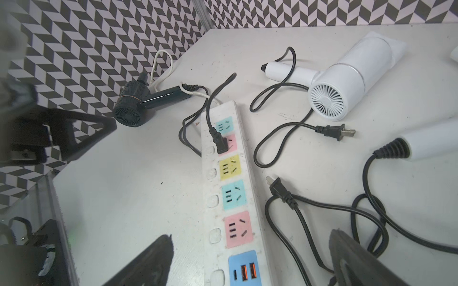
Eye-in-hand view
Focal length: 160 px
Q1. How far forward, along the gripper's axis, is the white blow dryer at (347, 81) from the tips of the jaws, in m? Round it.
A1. The white blow dryer at (347, 81) is 0.17 meters ahead.

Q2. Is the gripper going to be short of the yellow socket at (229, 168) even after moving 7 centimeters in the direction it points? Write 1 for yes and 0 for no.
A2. 1

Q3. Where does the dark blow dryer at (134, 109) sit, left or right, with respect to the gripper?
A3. From what I can see, left.

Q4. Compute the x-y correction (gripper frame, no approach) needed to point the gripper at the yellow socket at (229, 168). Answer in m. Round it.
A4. In the gripper's own frame, pointing the fingers straight at the yellow socket at (229, 168) calls for a shift of 0.02 meters left and 0.04 meters down.

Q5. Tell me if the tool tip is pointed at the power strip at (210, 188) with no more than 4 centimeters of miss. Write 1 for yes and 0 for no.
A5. 0

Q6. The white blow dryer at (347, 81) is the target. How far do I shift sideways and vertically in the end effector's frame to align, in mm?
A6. To center the white blow dryer at (347, 81) on the tool axis, the gripper moves 137 millimeters right and 68 millimeters up.

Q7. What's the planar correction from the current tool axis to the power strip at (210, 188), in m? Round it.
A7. To center the power strip at (210, 188) on the tool axis, the gripper moves 0.05 meters left and 0.07 meters down.

